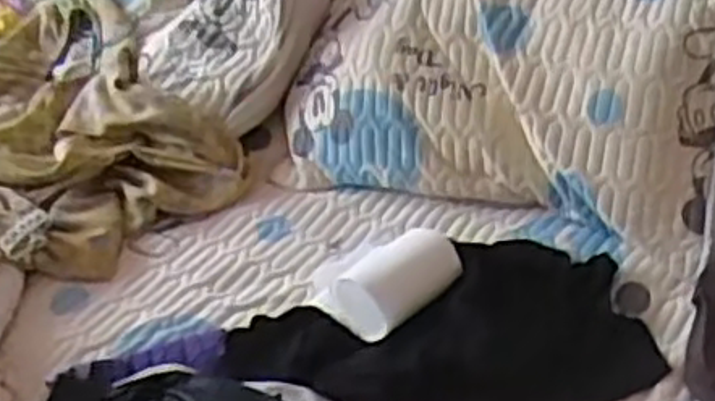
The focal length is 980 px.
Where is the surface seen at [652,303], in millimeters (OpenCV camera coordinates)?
(355, 124, 1145)

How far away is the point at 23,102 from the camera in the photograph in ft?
4.84

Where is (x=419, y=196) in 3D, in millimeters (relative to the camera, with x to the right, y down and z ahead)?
(85, -5, 1312)

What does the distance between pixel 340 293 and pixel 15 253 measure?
44.1 cm

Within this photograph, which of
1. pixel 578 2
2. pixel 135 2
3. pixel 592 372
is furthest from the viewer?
pixel 135 2

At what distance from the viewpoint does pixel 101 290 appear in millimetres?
1301

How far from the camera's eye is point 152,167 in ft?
4.56

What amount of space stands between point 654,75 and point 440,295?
1.199 ft

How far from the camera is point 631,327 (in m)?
1.11

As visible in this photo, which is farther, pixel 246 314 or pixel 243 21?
pixel 243 21

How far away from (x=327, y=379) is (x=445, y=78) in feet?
1.42

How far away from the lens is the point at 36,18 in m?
1.66

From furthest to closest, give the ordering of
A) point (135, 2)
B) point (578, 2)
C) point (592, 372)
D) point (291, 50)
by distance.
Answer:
1. point (135, 2)
2. point (291, 50)
3. point (578, 2)
4. point (592, 372)

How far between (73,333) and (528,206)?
58.2 cm

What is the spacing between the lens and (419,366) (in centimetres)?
103.8

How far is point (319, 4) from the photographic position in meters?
1.39

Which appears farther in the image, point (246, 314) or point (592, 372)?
point (246, 314)

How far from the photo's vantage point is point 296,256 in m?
1.32

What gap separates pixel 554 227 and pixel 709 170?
0.21 metres

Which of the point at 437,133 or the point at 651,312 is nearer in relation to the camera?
the point at 651,312

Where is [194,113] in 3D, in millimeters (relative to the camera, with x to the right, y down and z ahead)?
(-215, -117, 1398)

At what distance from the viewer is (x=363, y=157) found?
4.414ft

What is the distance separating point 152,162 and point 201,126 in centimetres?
8.0
